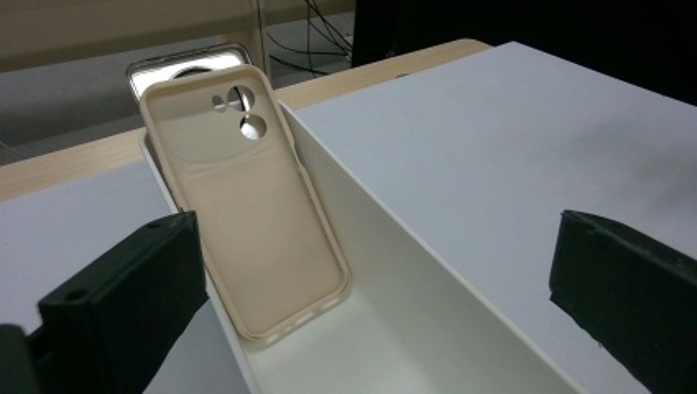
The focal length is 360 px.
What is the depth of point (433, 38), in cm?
144.1
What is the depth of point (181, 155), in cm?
22.2
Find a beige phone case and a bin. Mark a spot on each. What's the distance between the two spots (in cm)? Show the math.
Beige phone case: at (249, 215), depth ~ 23.3 cm
Bin: at (395, 247), depth ~ 18.8 cm
Gap in the image plane ~ 9.1 cm
Depth gap = 23.3 - 18.8 = 4.5 cm
Straight-line distance = sqrt(gap in the image plane**2 + depth gap**2) = sqrt(9.1**2 + 4.5**2) = 10.2 cm
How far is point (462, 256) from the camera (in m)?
0.290
